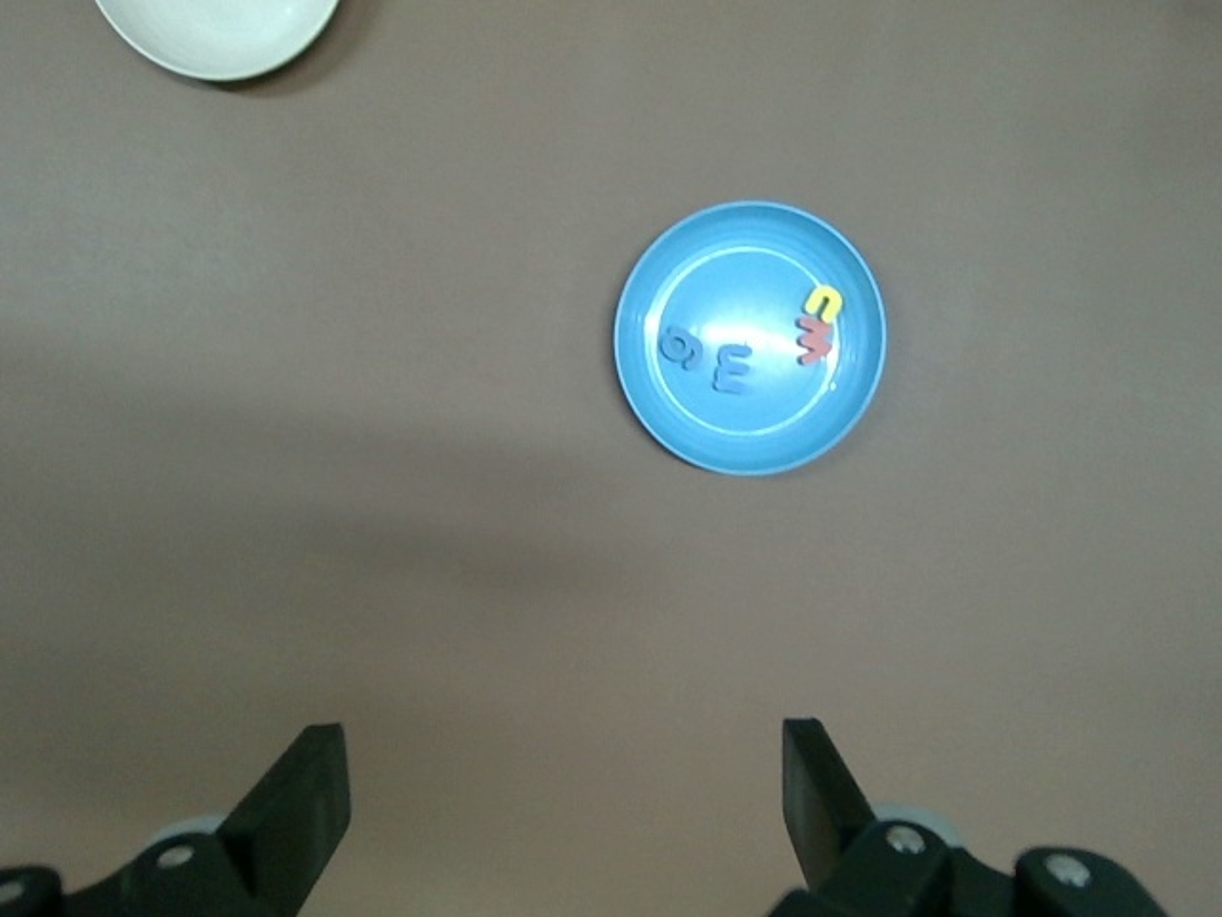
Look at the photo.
- will need to grip the round shallow blue plate at pixel column 749, row 319, how wide is it
In inches, please.
- About 7.6 inches
- Give me the range from the camera to the round shallow blue plate at pixel column 749, row 319. In inches, please.
- About 21.7 inches
